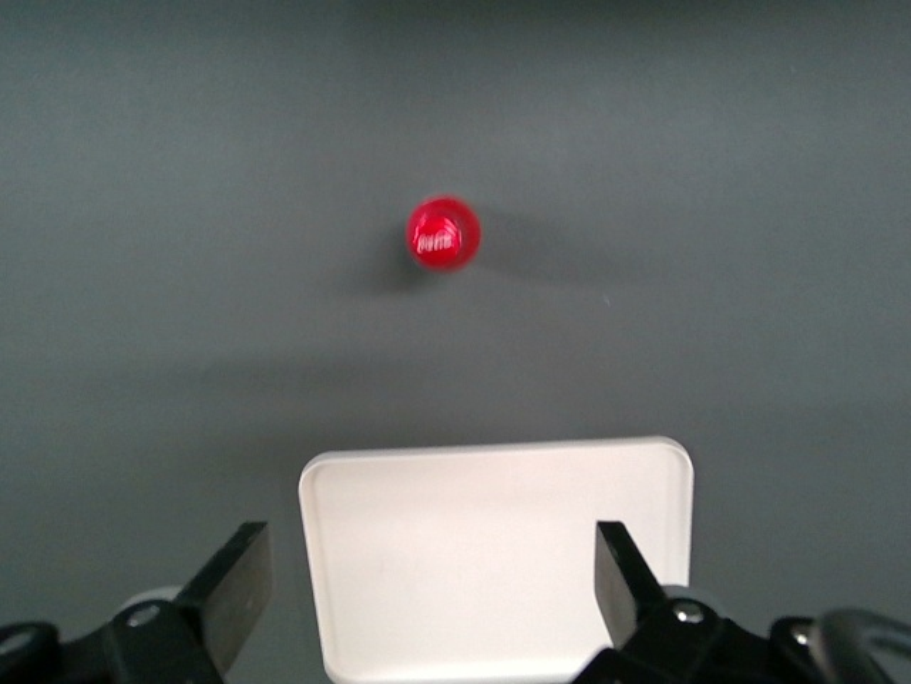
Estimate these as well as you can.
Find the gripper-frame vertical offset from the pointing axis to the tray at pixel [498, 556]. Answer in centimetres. Down 20.9 centimetres
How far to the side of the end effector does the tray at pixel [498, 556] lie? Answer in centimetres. Right 4.5 centimetres
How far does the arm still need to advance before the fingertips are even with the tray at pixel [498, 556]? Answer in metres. 0.369 metres
